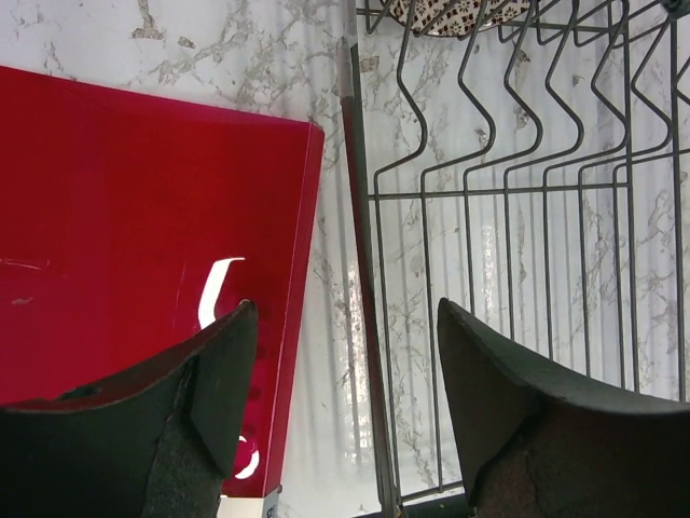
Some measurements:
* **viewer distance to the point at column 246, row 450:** 247 millimetres.
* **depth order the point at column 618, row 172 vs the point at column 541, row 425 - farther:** The point at column 618, row 172.
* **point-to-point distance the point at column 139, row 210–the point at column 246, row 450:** 151 millimetres.
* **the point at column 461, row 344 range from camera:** 116 millimetres.
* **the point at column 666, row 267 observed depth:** 345 millimetres.
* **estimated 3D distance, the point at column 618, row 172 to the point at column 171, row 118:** 324 millimetres.
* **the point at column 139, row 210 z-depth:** 237 millimetres.
